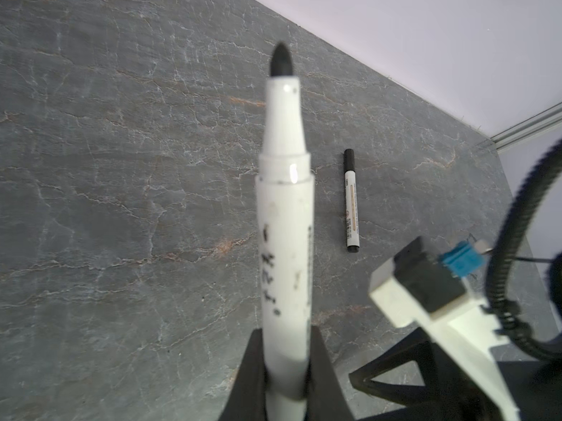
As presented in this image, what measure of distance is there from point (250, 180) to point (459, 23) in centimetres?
46.8

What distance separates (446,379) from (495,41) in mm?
574

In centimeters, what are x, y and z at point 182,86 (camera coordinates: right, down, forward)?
(-10.8, -12.8, 26.3)

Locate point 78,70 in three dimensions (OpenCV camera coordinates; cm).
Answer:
(-18.6, -12.0, 21.8)

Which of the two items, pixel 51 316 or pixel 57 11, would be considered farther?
pixel 57 11

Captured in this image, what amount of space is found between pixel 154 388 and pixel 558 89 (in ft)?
2.92

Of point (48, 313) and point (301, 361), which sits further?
point (48, 313)

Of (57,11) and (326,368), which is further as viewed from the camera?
(57,11)

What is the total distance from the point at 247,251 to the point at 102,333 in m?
0.12

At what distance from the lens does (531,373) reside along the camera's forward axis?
0.484ft

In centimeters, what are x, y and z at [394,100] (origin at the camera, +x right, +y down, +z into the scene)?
(21.7, -19.7, 46.2)

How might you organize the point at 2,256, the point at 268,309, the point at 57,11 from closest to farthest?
the point at 268,309
the point at 2,256
the point at 57,11

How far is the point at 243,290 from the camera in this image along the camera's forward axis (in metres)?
0.23

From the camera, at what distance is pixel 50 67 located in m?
0.21

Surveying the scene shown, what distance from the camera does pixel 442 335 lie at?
0.14 meters

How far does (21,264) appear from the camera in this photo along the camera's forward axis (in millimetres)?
165

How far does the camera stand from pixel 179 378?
186 mm

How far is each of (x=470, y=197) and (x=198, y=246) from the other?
528 millimetres

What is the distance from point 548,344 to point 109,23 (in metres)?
0.44

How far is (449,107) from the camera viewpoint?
57.9cm

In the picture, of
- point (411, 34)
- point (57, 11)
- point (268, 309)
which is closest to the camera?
point (268, 309)

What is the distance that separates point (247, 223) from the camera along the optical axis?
25.0cm

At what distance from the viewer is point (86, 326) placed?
171mm
